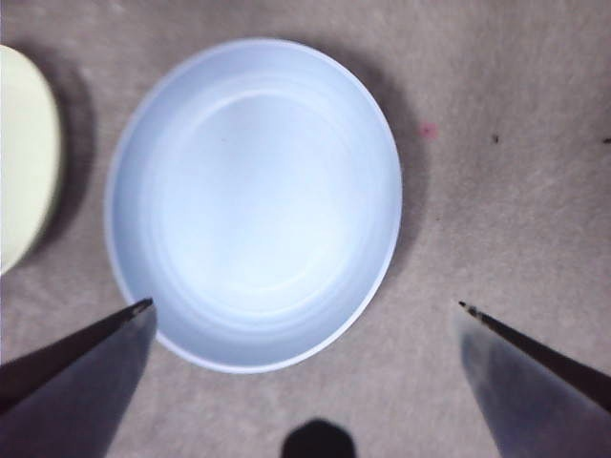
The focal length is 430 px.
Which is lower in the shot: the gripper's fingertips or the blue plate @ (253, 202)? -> the gripper's fingertips
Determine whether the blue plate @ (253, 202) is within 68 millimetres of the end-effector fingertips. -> no
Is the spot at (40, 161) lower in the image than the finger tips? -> no
